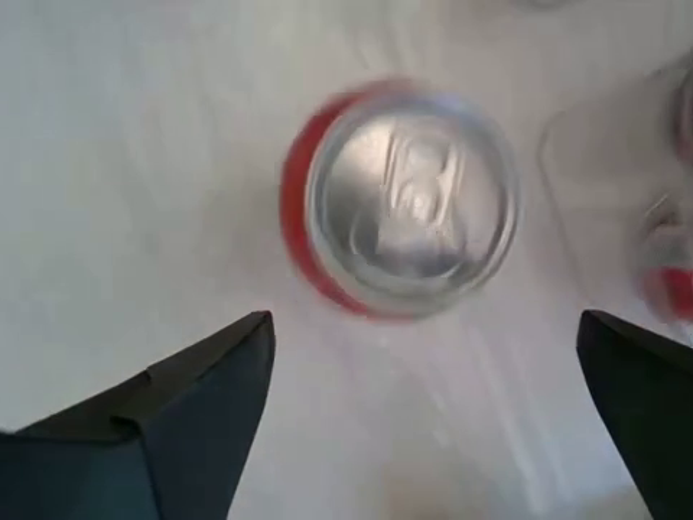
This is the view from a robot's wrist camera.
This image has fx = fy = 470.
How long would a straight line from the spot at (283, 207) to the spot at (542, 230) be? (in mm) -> 142 millimeters
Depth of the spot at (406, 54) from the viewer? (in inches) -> 9.2 inches
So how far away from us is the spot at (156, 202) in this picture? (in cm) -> 22.5 centimeters
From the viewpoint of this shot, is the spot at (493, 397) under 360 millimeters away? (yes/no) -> yes
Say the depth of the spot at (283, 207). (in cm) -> 23.3 centimeters
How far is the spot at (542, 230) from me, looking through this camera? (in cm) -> 25.6 centimeters
